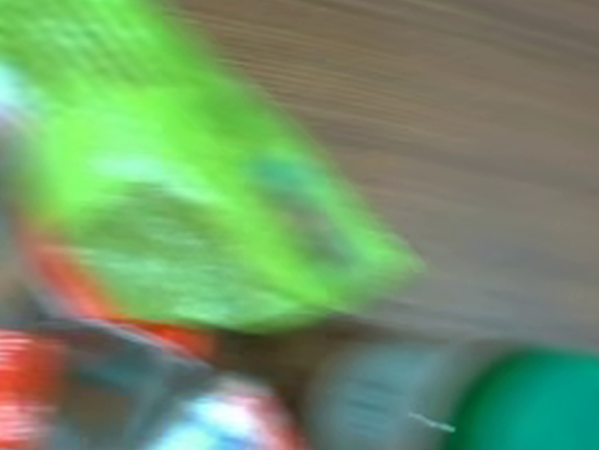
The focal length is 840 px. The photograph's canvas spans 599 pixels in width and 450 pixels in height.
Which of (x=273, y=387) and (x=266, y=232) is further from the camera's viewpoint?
(x=273, y=387)

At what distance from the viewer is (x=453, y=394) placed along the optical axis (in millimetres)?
230

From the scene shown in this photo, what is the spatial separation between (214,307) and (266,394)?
56 mm

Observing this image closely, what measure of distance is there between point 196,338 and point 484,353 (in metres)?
0.082

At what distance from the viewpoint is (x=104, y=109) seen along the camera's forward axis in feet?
0.785

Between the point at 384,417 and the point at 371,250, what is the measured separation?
0.052 m

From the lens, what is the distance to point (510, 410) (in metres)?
0.222

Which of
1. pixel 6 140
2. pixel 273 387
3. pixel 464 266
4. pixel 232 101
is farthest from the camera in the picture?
pixel 464 266

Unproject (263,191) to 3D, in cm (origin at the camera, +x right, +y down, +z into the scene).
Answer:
(-1.1, -0.9, 24.2)

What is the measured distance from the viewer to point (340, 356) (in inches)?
11.61

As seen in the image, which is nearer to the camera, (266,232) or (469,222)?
(266,232)

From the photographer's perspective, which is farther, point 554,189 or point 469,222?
point 554,189

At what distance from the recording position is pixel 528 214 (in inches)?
13.43

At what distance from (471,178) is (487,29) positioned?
2.29 inches

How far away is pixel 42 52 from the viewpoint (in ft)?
0.778

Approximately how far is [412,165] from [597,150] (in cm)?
9.1

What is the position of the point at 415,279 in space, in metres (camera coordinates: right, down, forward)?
(0.041, 0.020, 0.313)

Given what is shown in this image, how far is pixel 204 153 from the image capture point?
9.48 inches

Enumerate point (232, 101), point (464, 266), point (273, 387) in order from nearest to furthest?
1. point (232, 101)
2. point (273, 387)
3. point (464, 266)

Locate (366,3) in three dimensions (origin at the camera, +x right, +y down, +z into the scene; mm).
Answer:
(22, -78, 312)

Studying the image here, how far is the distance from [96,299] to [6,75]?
6.6 cm

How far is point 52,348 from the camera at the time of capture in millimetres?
213

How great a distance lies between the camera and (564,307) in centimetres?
34.6
